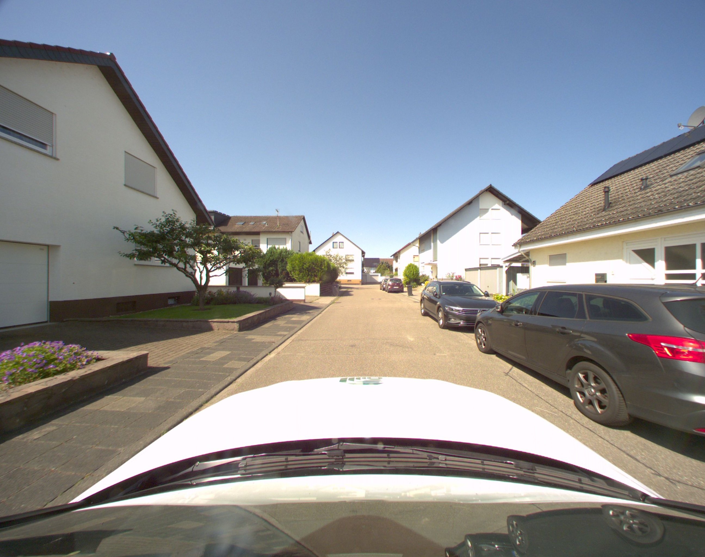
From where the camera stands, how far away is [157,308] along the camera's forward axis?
36.2 ft

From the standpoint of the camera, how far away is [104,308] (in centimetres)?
867

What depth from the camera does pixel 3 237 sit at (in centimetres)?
623

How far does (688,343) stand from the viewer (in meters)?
2.19

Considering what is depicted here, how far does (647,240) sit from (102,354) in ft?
46.4

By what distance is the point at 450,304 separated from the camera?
7.91 m

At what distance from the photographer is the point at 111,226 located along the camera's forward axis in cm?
895

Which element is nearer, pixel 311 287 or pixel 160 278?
pixel 160 278

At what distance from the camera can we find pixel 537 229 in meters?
13.7

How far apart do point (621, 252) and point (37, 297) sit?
18.1m

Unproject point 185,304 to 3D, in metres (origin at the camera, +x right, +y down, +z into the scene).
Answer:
(-8.18, 1.29, 12.58)

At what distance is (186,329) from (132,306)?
168 inches

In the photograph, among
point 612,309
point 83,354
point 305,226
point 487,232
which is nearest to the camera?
point 612,309

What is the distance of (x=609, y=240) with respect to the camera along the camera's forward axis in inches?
380

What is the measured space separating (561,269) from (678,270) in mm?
4438

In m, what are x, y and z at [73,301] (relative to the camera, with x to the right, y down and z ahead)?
(-8.35, 0.70, 7.75)

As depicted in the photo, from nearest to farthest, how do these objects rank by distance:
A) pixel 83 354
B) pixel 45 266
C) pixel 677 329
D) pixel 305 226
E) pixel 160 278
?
1. pixel 677 329
2. pixel 83 354
3. pixel 45 266
4. pixel 160 278
5. pixel 305 226

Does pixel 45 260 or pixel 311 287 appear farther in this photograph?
pixel 311 287

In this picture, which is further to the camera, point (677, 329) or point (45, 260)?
point (45, 260)

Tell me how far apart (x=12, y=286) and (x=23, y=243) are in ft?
3.65

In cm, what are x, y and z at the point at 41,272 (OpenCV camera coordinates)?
(-873, -11, 729)

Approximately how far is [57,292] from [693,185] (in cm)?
1811

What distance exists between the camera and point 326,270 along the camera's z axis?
2217 cm
